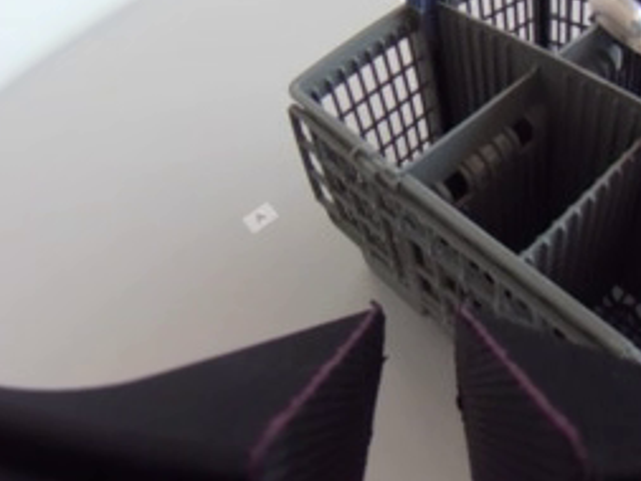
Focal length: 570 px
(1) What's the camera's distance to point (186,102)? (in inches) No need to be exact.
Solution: 17 in.
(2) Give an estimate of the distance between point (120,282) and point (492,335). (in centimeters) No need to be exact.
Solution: Close to 30 cm.
